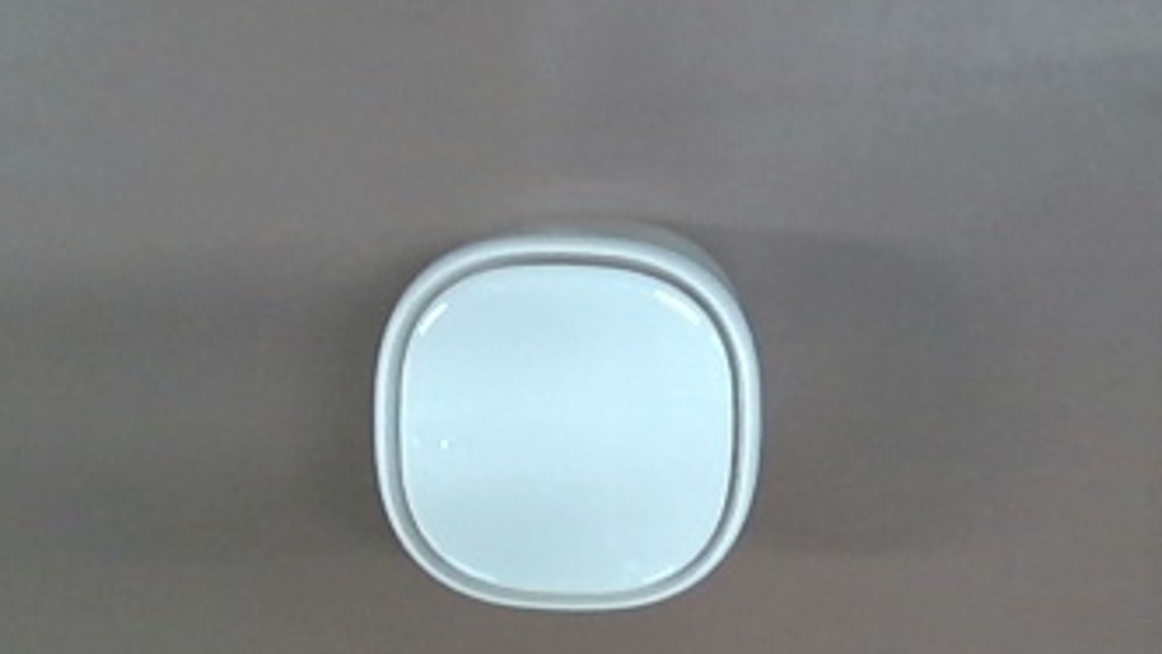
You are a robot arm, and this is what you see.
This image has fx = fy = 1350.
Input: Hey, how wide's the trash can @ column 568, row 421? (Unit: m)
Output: About 0.132 m.
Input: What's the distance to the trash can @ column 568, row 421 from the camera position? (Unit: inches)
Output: About 18.1 in.
